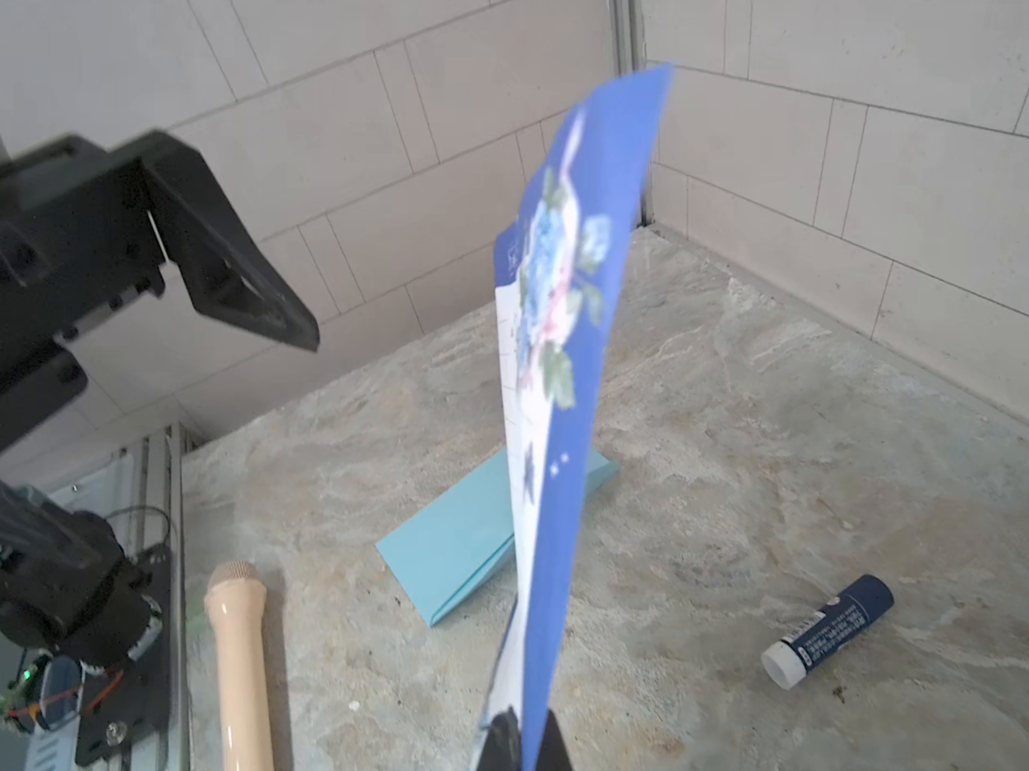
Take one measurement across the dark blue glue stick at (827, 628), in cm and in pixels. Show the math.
Physical size ~ 10.2 cm
Edges: (769, 675), (884, 584)
Apparent size = sqrt((884 - 769)**2 + (675 - 584)**2) = 147 px
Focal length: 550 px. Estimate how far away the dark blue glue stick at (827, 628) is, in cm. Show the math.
Distance from the camera = focal length * physical size / apparent size = 550 * 10.2 / 147 = 38.2 cm
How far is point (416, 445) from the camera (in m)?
0.619
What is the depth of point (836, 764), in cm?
34.2
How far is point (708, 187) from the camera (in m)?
0.732
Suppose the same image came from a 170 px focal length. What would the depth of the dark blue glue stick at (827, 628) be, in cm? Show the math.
Distance from the camera = focal length * physical size / apparent size = 170 * 10.2 / 147 = 11.8 cm
